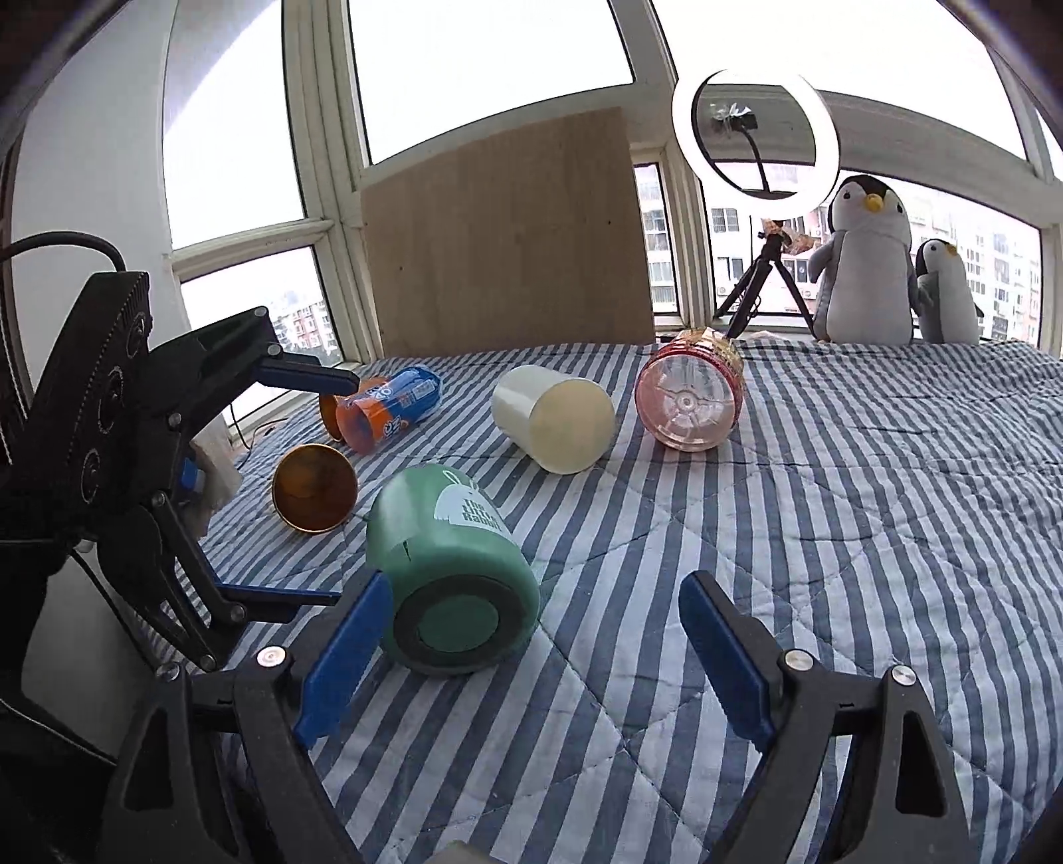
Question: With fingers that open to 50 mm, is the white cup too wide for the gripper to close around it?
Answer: Yes

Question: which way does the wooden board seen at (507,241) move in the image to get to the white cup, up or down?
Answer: Down

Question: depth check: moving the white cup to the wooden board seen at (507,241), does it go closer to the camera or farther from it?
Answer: Farther

